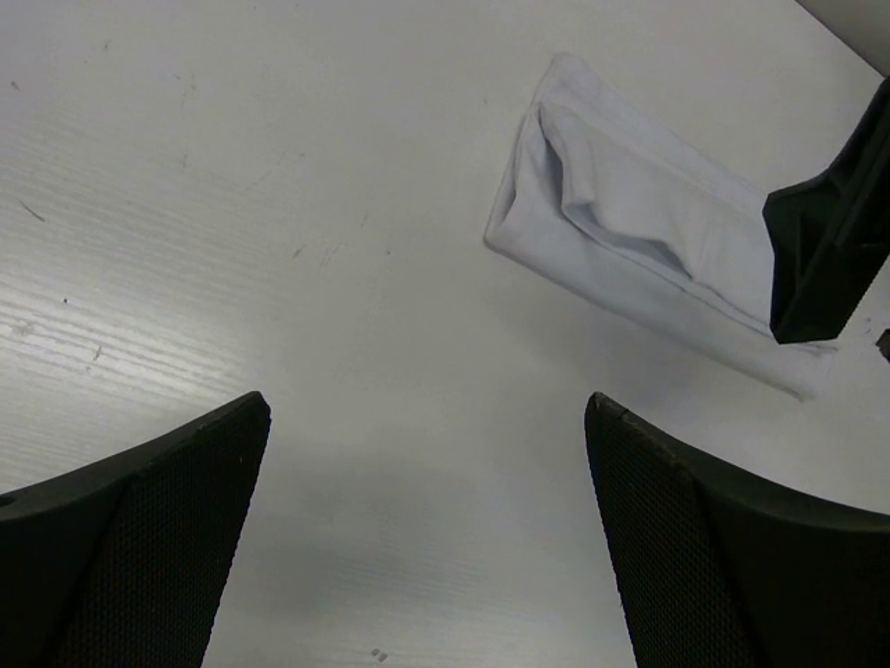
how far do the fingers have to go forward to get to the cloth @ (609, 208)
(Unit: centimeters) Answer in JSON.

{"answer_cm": 22.9}

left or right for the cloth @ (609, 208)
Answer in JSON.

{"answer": "right"}

